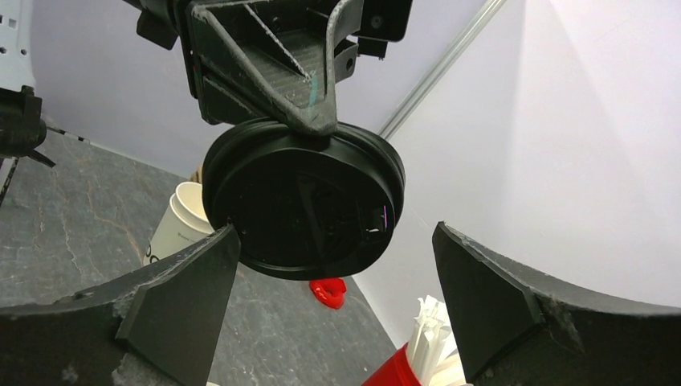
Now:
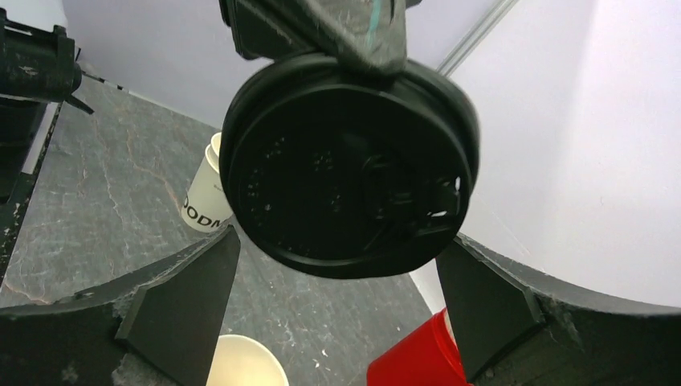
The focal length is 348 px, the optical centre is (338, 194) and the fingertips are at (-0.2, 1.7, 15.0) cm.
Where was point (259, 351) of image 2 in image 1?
out of view
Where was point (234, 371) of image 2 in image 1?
out of view
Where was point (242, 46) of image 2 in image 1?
[208, 114]
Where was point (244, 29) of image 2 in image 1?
[210, 102]
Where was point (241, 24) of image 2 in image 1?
[207, 98]
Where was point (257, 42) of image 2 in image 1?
[221, 111]
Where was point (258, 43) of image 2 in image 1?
[222, 113]
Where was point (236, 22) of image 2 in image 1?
[203, 96]
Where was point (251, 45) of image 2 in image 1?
[216, 114]
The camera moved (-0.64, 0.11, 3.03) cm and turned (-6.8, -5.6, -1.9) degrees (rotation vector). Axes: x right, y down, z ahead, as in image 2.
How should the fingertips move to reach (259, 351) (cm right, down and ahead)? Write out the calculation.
Match in image 1: out of view, so can't triangulate
Depth ≈ 29.1 cm
Right of the camera = (x - centre x) * depth / focal length = (259 - 338) * 29.1 / 348 = -6.6 cm
Down from the camera = (y - centre y) * depth / focal length = (351 - 194) * 29.1 / 348 = 13.1 cm
From the fingertips = (right, down, depth) - fingertips = (-6.6, 13.1, 29.1) - (-0.2, 1.7, 15.0) = (-6.4, 11.4, 14.1) cm
Would closing now pinch that exact spot? no
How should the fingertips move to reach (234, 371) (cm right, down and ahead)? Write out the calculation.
Match in image 1: out of view, so can't triangulate
Depth ≈ 28.7 cm
Right of the camera = (x - centre x) * depth / focal length = (234 - 338) * 28.7 / 348 = -8.6 cm
Down from the camera = (y - centre y) * depth / focal length = (371 - 194) * 28.7 / 348 = 14.6 cm
From the fingertips = (right, down, depth) - fingertips = (-8.6, 14.6, 28.7) - (-0.2, 1.7, 15.0) = (-8.4, 12.9, 13.7) cm
Would closing now pinch that exact spot? no
